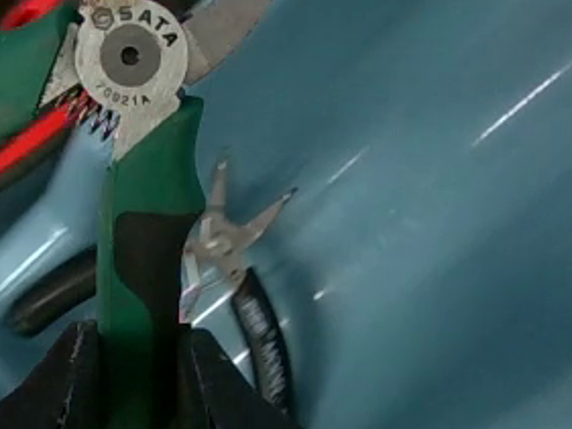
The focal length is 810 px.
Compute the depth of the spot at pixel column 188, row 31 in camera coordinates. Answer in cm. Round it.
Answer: about 12 cm
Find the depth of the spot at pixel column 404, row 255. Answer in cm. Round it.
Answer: about 26 cm
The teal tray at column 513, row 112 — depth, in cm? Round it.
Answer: about 25 cm
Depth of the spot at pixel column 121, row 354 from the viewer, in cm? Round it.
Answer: about 13 cm
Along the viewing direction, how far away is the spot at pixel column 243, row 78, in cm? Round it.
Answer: about 22 cm
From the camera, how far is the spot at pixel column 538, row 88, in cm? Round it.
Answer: about 25 cm
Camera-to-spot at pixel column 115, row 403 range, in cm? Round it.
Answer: about 13 cm
